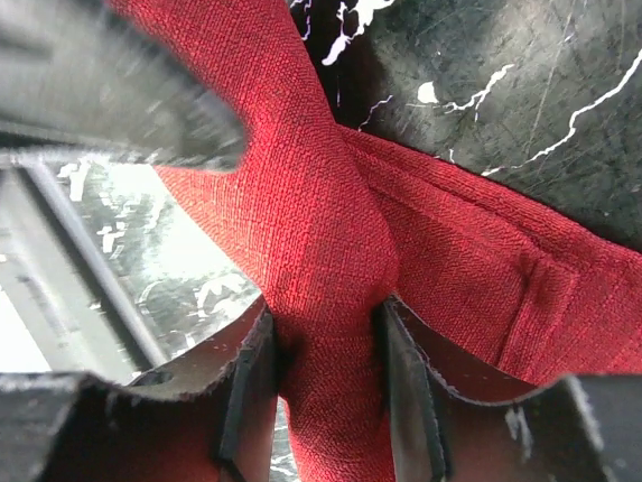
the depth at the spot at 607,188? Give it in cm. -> 10.6 cm
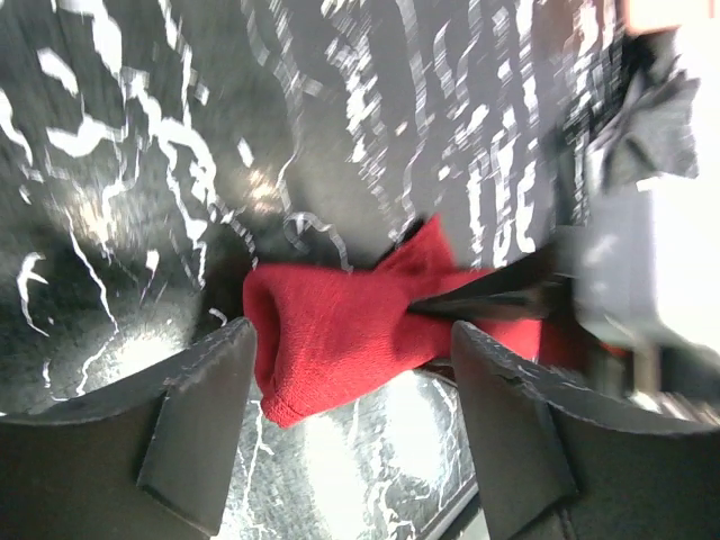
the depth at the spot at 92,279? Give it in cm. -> 15.6 cm
